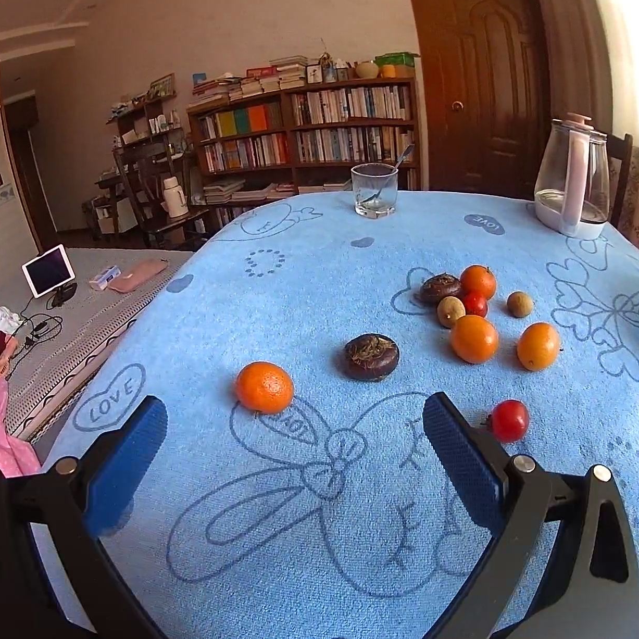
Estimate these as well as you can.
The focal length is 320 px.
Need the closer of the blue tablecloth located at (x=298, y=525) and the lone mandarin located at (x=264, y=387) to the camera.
the blue tablecloth

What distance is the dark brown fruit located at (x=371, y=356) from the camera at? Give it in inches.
9 inches

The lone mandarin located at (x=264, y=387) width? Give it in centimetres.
4 centimetres

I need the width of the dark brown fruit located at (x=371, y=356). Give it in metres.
0.04 metres

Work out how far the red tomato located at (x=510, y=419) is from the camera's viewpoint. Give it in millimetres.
159 millimetres

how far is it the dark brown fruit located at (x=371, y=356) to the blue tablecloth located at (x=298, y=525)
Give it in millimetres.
126 millimetres

